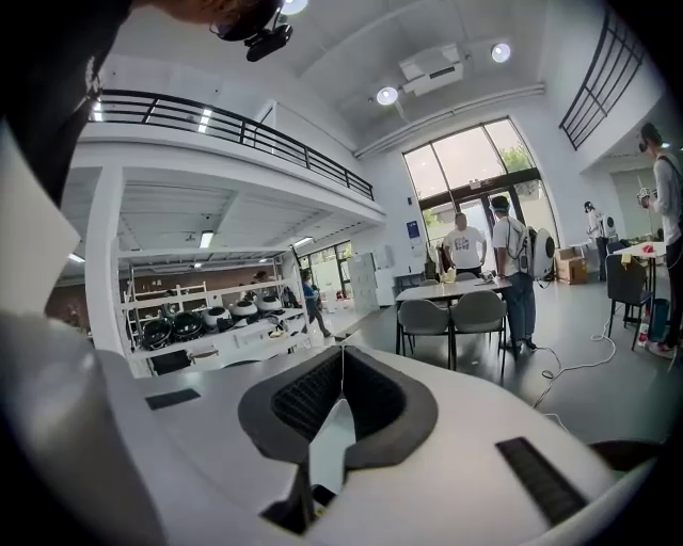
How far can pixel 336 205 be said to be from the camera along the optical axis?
2946 millimetres

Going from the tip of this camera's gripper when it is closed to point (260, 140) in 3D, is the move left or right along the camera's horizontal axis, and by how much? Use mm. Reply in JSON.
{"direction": "left", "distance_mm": 1411}

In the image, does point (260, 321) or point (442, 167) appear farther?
point (442, 167)

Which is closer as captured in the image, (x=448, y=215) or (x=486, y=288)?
(x=486, y=288)

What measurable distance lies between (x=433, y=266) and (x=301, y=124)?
4.900m

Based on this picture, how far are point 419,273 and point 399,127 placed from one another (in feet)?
14.667

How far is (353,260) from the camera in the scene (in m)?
5.059

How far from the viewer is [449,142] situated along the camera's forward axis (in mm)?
3444

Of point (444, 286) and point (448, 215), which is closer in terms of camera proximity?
point (444, 286)

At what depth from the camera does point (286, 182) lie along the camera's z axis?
2.103m

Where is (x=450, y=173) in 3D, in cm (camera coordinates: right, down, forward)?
(299.6, -263.4, 358.4)

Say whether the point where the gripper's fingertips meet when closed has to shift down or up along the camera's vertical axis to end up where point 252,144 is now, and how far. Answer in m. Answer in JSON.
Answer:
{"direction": "up", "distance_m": 2.128}

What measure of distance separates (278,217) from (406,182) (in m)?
3.692

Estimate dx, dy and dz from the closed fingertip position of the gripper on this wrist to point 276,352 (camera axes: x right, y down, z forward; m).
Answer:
(-0.767, 0.942, 1.594)

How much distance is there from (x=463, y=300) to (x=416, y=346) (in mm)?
1111

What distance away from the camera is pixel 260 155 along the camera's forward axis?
5.620ft

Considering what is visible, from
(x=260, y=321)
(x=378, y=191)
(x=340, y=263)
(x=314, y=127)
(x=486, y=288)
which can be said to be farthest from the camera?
(x=340, y=263)

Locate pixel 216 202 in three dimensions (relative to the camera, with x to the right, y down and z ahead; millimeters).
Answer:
(-2141, -1125, 2208)

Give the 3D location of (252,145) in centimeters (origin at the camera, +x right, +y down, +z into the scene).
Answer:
(-149.6, -204.4, 208.7)

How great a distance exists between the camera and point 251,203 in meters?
2.554

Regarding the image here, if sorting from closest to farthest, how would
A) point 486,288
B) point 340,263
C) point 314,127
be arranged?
point 486,288 → point 314,127 → point 340,263

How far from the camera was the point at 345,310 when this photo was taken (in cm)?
543.4

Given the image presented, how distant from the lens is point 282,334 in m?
2.200

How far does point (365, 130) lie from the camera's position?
450.3 centimetres

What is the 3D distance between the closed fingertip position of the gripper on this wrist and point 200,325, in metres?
1.881

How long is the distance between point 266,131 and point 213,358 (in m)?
3.622

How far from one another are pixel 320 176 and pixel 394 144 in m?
3.475
